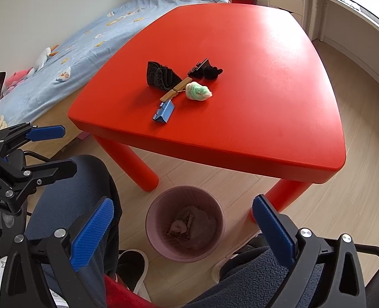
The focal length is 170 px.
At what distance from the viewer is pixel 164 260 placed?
549 millimetres

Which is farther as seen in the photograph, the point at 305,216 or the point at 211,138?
the point at 305,216

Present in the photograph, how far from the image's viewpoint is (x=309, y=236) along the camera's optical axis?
6.5 cm

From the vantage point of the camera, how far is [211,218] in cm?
56.6

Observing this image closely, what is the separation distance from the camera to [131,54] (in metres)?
0.363

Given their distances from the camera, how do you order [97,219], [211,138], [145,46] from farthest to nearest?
1. [145,46]
2. [211,138]
3. [97,219]

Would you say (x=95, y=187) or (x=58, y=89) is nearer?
(x=95, y=187)

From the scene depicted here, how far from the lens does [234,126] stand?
20.5 cm

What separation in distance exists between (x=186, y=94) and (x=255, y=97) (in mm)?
101

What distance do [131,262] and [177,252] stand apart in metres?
0.232

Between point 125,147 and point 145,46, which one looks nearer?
point 145,46

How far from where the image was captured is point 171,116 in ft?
0.758

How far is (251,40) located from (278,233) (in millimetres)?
390

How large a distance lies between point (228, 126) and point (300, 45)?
1.075 feet

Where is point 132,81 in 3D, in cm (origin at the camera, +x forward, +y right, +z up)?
(29.5, -11.0, 14.0)

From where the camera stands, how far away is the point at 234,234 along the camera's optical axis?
0.556 metres

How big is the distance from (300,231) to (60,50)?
175.8 centimetres

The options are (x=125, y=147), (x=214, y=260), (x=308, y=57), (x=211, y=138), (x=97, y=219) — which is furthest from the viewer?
(x=214, y=260)

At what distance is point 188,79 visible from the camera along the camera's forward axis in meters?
0.250

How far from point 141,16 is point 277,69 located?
1.050 m

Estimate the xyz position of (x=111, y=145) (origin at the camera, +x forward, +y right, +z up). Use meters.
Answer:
(0.419, -0.208, 0.023)

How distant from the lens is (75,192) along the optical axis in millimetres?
238

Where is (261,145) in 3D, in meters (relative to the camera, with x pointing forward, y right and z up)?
(0.186, 0.084, 0.009)
